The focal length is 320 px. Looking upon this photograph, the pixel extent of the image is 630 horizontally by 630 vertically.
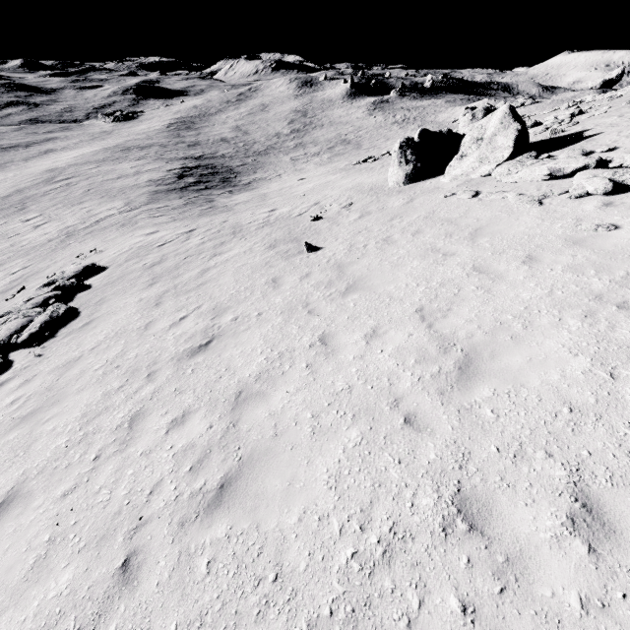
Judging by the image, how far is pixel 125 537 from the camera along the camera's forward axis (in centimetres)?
433

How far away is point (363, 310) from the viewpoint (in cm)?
764

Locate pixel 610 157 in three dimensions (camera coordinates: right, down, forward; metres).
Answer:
(9.80, -5.20, 10.44)

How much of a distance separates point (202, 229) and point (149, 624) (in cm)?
1856

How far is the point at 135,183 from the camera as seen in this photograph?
3522 cm

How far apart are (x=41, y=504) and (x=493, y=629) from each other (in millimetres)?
6468

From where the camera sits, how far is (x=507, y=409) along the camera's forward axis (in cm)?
445

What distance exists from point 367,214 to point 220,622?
14327 millimetres

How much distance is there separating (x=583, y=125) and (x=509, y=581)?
72.7ft

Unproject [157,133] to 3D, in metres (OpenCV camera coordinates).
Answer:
(-38.47, -44.50, 77.19)

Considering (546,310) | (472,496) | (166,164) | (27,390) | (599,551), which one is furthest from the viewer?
(166,164)

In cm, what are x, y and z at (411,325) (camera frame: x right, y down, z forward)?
(204, 22, 664)

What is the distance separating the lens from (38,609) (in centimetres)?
383

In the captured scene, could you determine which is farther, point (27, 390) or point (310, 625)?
point (27, 390)

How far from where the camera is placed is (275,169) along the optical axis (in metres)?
44.7

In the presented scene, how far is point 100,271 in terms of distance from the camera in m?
15.9

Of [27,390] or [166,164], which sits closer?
[27,390]

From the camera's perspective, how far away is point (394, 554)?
135 inches

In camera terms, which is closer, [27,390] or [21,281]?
[27,390]

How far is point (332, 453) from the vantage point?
15.3 ft

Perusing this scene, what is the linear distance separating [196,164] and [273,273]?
143 ft

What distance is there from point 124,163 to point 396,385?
55.0m

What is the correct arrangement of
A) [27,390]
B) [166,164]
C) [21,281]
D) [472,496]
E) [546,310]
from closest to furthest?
[472,496], [546,310], [27,390], [21,281], [166,164]
